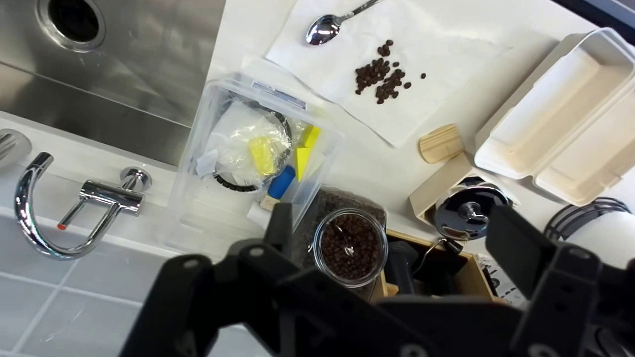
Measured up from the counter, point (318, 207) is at ten centimetres.
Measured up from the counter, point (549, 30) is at zero centimetres.
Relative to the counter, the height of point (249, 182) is two centimetres.
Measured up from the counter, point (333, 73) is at zero centimetres.
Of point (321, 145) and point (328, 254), point (328, 254) is higher.
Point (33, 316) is twenty-six centimetres above the counter.
